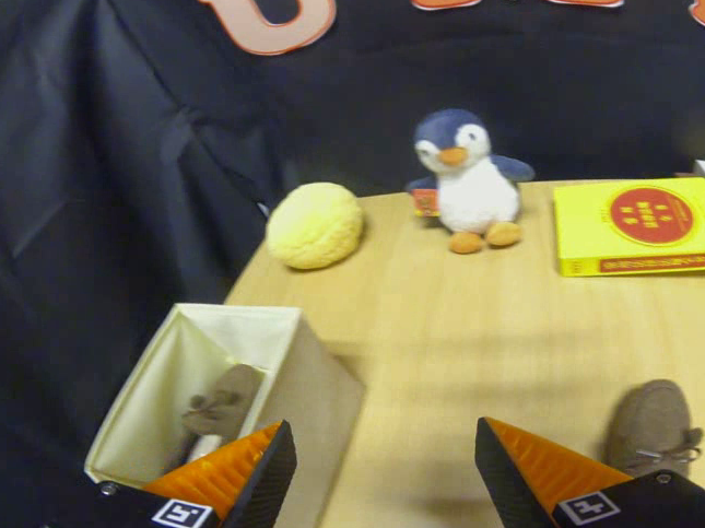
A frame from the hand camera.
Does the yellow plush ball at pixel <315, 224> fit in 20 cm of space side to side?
Yes
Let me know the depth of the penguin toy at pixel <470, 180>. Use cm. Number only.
46.9
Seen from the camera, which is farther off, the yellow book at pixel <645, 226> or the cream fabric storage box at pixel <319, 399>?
yellow book
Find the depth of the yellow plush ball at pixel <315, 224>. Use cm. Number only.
53.0
